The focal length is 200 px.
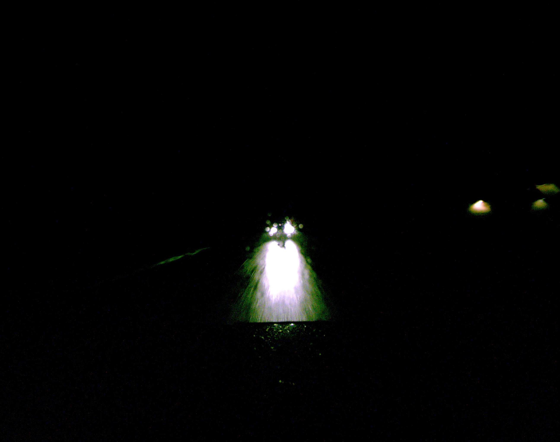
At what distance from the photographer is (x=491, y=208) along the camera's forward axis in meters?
47.7

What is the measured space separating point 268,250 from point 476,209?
60.5 metres

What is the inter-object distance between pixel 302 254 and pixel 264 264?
2.54 m

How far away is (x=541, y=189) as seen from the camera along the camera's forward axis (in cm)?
6438

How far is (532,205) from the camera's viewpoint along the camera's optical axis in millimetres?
47386

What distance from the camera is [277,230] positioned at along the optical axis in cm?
1866

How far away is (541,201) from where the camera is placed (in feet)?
155

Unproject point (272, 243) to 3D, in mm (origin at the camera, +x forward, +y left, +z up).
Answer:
(15291, 690, -1598)

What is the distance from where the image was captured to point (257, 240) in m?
18.6

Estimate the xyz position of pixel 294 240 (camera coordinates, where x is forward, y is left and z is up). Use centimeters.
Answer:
(1697, -115, -152)

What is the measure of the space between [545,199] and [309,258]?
73.5 m

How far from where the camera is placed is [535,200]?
47.4 metres

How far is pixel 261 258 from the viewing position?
9.15 m

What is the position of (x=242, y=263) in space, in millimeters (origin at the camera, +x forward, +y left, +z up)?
(8118, 1576, -1659)

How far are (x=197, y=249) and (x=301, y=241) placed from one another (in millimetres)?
7992

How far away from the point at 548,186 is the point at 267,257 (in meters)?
103

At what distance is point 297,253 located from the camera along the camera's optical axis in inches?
400
